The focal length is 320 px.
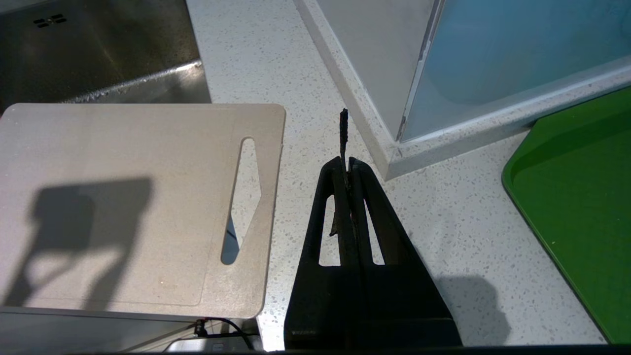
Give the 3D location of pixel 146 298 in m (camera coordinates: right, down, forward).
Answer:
(-0.179, 0.124, 0.332)

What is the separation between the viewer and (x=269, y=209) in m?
0.38

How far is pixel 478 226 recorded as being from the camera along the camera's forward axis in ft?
1.23

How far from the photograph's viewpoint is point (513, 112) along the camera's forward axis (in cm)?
36.7

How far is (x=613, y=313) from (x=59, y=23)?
0.99 metres

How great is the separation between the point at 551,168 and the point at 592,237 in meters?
0.09

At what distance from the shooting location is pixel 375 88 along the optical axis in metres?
0.35

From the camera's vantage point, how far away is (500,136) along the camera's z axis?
40.5 cm

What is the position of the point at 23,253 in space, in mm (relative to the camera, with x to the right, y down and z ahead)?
(-329, 83, 353)

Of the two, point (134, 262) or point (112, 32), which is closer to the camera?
point (134, 262)

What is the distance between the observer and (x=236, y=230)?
371 mm

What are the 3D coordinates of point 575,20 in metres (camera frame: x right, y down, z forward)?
(0.218, -0.134, 0.260)

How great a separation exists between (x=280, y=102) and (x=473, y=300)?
1.137ft

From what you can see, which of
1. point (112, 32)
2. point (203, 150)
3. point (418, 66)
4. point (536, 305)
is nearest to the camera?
point (418, 66)

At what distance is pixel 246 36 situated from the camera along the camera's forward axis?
510 millimetres

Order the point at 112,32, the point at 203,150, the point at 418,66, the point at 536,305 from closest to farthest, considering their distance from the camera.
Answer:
1. the point at 418,66
2. the point at 536,305
3. the point at 203,150
4. the point at 112,32

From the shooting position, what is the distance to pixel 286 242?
367 millimetres

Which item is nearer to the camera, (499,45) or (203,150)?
(499,45)

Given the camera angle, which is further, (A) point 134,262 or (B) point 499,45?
(A) point 134,262

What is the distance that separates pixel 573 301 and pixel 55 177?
2.082 ft

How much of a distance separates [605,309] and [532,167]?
171 mm

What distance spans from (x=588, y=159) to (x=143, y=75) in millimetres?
888

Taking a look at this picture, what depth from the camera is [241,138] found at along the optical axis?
0.43 meters
